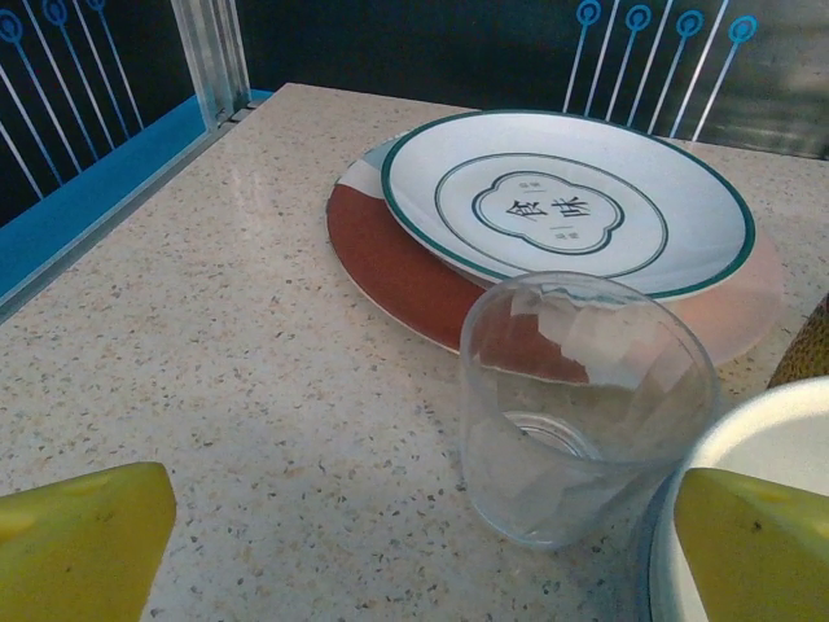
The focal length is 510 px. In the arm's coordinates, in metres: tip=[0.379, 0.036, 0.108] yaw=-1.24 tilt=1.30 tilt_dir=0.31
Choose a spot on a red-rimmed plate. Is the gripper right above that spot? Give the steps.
Red-rimmed plate: at (389, 259)
Spot straight below the gripper: below the picture
Offset right in the picture ≈ -0.013 m
Offset up in the picture ≈ 0.159 m
Picture right, in the arm's axes = (cos(yaw), sin(yaw)) = (cos(-1.24), sin(-1.24)) = (0.325, -0.946)
Picture up, in the arm's axes = (-sin(yaw), cos(yaw)) = (0.946, 0.325)
Move = offset right × picture right + offset up × picture up = -0.013 × (0.325, -0.946) + 0.159 × (0.946, 0.325) = (0.146, 0.064) m
Target = tip + move = (0.379, 0.036) + (0.146, 0.064) = (0.525, 0.100) m
Length of the move = √(0.146² + 0.064²) = 0.159 m
Lined up (within 0.02 m)? 0.159 ≥ 0.02, so no
